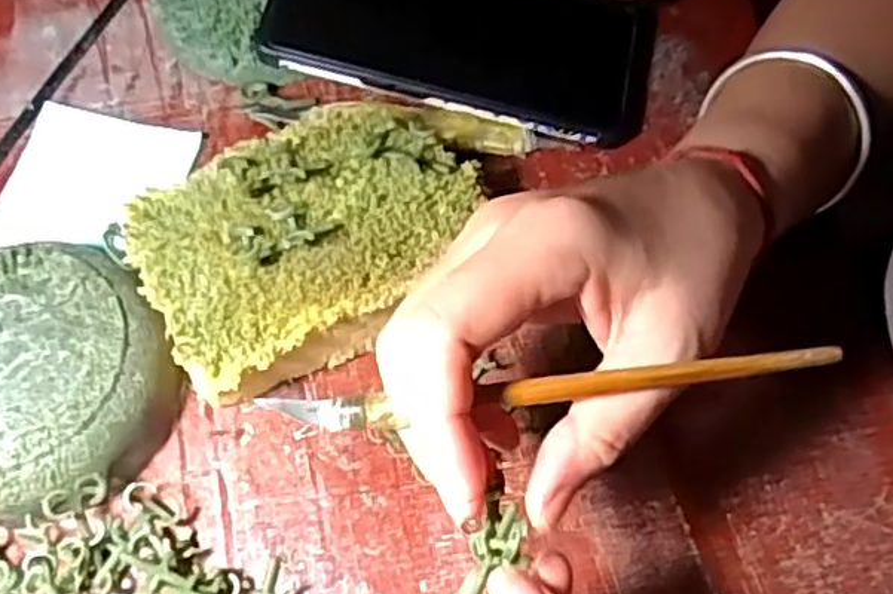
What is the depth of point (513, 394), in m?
0.233
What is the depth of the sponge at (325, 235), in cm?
34.1
